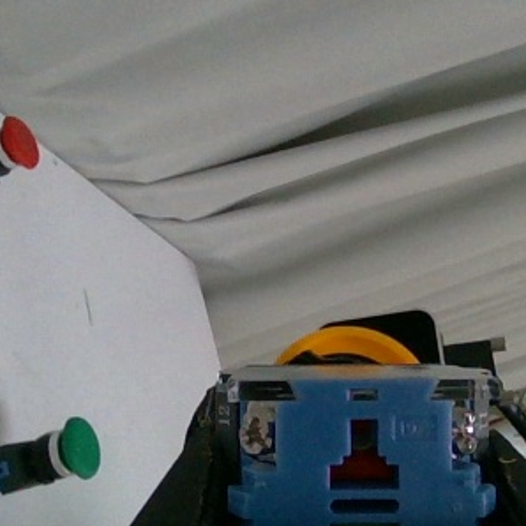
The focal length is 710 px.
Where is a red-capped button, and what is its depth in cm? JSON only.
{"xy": [20, 145], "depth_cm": 47.0}
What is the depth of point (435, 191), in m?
0.942
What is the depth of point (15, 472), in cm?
41.3
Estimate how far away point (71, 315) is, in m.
0.615
